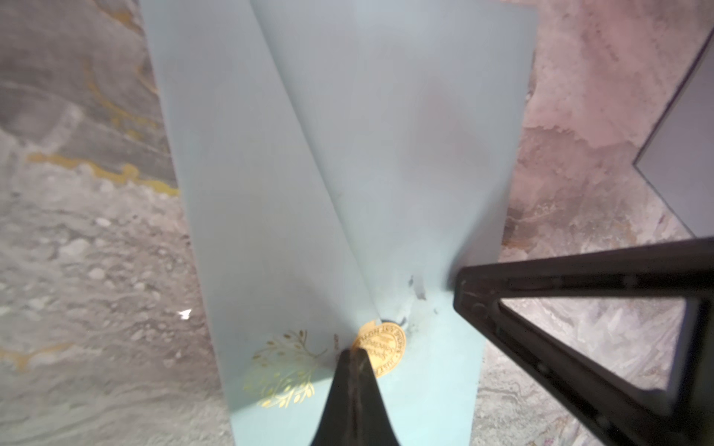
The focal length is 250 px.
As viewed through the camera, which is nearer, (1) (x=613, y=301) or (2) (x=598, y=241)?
(2) (x=598, y=241)

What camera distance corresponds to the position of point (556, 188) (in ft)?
0.355

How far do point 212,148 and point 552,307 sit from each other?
0.549 ft

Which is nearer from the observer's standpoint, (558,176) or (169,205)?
(169,205)

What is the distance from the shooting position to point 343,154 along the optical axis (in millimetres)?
76

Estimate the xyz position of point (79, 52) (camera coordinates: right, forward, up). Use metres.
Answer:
(-0.058, 0.053, 0.033)

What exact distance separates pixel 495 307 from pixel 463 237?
0.026 meters

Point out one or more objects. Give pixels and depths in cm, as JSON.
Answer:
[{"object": "round gold seal", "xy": [382, 348], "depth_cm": 10.1}]

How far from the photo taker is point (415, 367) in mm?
111

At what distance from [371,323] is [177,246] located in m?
0.068

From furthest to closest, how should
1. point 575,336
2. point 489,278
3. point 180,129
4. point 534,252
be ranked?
point 575,336
point 534,252
point 489,278
point 180,129

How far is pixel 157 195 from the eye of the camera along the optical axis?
0.064 m

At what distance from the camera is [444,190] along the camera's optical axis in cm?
9.0

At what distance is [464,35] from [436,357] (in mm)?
117

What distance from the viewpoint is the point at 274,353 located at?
0.283 feet

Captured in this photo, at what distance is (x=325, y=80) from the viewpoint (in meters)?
0.069

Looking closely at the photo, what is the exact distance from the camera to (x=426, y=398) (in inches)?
4.69

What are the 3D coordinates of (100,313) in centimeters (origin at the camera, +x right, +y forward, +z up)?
(-6.8, 6.7, -2.4)
